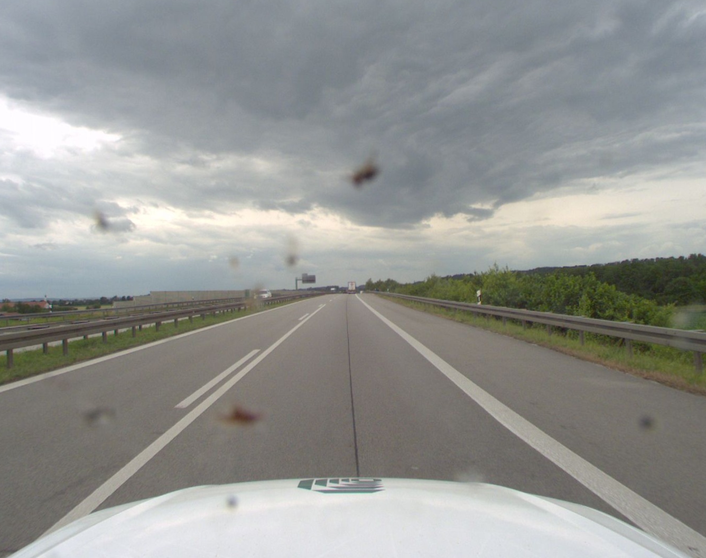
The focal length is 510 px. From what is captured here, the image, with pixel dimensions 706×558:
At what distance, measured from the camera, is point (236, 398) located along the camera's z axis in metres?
7.03

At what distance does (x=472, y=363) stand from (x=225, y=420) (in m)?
5.74

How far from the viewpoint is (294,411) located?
6.31 m

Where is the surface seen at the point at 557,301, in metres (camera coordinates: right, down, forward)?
(8.66, 0.99, 22.20)

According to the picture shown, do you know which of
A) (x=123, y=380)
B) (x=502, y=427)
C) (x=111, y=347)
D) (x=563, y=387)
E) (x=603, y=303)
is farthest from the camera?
(x=603, y=303)

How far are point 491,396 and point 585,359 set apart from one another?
4235 millimetres

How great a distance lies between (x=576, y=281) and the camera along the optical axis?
73.9 feet

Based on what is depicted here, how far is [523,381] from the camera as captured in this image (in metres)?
8.23

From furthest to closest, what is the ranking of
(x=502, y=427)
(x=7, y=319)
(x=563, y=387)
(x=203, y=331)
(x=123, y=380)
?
(x=7, y=319) → (x=203, y=331) → (x=123, y=380) → (x=563, y=387) → (x=502, y=427)

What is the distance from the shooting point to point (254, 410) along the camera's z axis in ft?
20.9

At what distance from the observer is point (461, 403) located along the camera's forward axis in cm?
670

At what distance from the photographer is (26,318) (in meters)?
36.7

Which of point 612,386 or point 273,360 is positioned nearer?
point 612,386

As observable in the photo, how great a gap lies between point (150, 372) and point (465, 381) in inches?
222

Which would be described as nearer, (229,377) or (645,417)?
(645,417)

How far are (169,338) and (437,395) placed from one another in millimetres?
11223

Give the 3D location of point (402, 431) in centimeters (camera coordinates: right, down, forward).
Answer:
(51, 158, 537)

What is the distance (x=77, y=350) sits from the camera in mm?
12489

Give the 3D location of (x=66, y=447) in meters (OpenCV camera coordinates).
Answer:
(-2.79, 1.63, 4.86)

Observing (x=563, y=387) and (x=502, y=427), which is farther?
(x=563, y=387)

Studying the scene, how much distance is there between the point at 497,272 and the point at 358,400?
24.9 metres

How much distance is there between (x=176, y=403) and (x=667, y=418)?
19.5ft

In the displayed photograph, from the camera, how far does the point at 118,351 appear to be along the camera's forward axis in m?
12.7
